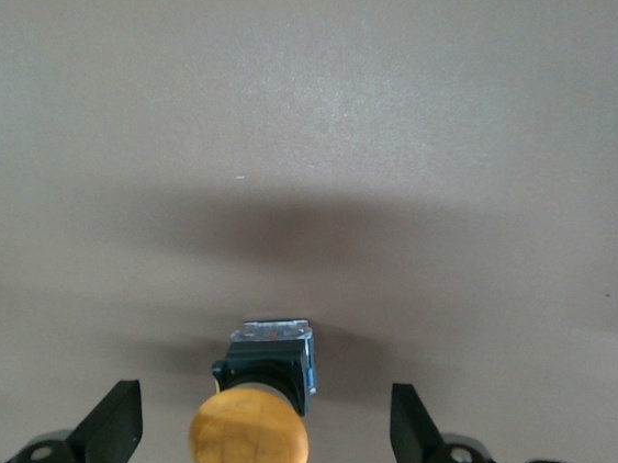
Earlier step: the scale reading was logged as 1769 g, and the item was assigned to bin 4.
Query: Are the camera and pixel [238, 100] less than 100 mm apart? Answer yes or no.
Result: no
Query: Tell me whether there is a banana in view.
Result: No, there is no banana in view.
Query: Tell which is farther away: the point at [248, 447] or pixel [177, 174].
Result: pixel [177, 174]
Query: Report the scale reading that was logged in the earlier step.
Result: The logged scale reading was 1769 g.
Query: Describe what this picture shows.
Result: An object with a rounded orange-yellow end, a dark body and a shiny, partly clear tip is between two black gripper fingers, over a plain greyish surface.
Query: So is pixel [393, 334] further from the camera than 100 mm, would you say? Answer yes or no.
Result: yes
